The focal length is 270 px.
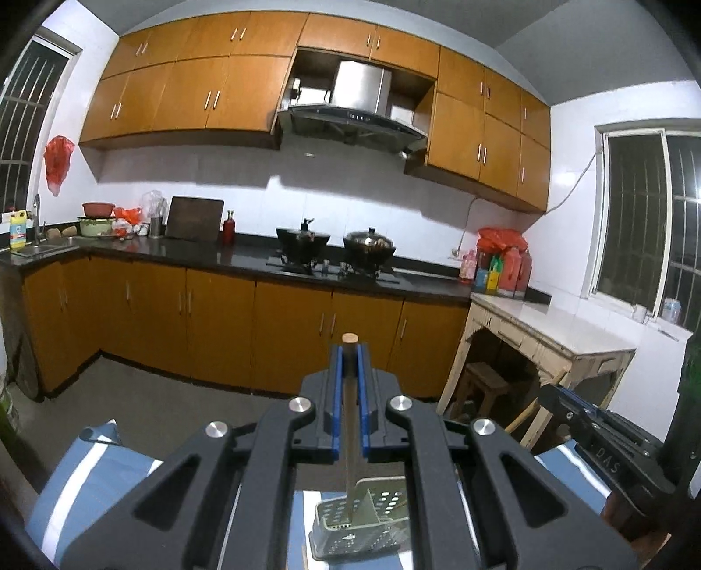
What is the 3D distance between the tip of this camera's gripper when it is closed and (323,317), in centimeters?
122.8

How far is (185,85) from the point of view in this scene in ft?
3.51

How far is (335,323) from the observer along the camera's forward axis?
1.36m

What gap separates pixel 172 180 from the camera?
1.53 metres

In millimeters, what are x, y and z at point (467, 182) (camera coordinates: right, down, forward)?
(795, -697, 1597)

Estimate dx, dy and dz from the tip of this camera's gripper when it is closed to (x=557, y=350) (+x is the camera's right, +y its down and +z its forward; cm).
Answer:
(76.2, 20.0, 61.6)

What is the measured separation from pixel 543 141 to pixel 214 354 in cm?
274.8

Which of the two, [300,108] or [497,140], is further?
[497,140]

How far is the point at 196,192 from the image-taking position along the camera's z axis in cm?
158.5

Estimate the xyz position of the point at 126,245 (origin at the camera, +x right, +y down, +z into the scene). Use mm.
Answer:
(-1351, -246, 1200)

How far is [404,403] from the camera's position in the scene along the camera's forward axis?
7.8 cm

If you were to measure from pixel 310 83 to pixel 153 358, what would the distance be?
6.906ft

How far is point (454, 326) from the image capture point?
1.47 meters

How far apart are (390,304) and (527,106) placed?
6.277 feet

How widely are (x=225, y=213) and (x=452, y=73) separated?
1.84 m

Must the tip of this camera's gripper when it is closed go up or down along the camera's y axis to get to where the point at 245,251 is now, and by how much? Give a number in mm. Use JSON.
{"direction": "up", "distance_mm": 241}

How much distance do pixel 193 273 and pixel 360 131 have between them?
1.22 m

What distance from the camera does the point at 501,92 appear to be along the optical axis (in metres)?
1.35

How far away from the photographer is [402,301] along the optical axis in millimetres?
1387

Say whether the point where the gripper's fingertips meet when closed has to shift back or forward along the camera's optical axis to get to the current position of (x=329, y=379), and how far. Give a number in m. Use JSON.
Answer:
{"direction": "back", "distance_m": 0.035}

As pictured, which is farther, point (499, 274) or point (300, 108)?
point (499, 274)

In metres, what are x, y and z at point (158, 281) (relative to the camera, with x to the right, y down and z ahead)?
(-1.003, -0.025, 1.155)

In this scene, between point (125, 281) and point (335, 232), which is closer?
point (125, 281)

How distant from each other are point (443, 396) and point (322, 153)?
69.86 inches

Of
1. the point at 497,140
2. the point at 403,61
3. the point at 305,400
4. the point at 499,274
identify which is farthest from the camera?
the point at 499,274

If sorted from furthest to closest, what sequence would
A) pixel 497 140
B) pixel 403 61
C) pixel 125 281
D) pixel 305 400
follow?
pixel 497 140 → pixel 403 61 → pixel 125 281 → pixel 305 400

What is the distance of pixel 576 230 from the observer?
4.418 feet
